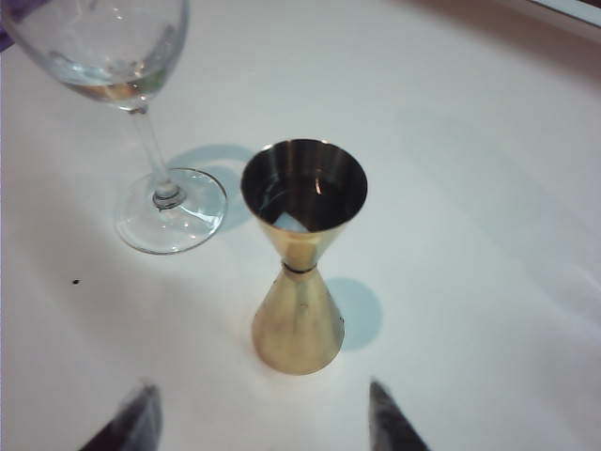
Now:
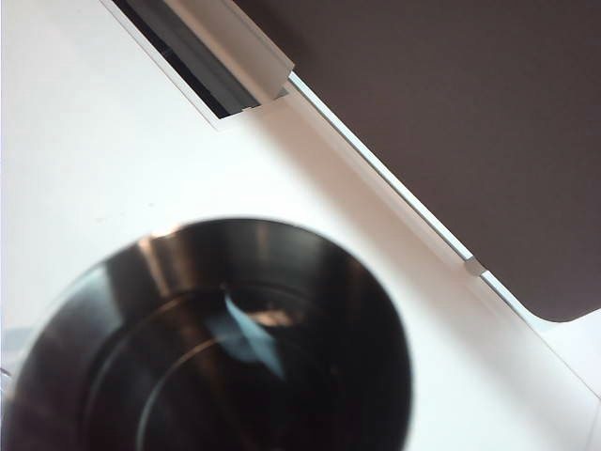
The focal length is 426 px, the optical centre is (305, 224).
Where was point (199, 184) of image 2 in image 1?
[328, 34]
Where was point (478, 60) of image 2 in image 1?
out of view
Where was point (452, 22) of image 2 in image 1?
out of view
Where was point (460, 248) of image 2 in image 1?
out of view
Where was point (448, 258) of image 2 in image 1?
out of view
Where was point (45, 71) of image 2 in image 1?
out of view
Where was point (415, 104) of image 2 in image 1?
out of view
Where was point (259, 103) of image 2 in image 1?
out of view
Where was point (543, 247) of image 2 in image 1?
out of view
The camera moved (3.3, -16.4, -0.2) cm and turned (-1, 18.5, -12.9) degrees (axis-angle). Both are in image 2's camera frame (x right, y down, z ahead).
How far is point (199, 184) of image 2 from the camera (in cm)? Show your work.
Same point in image 1: (328, 34)
Lens distortion: small
Corrected for the turn = (328, 34) rotated by (1, -18.5, 12.9) degrees = (233, 16)
Parallax in y = 16 - 184 = -168 px
Pixels from centre = 16 - 224 = -208 px
Depth = (focal length × move down - pixels from centre × move ahead) / parallax = (426 × (-16.4) - (-208) × (-0.2)) / (-168) = (-6986.4 - 41.6) / (-168) = -7028 / (-168) = 41.8 cm
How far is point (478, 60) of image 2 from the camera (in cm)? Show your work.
Same point in image 1: out of view, so can't triangulate
Depth by eye ≈ 39.0 cm
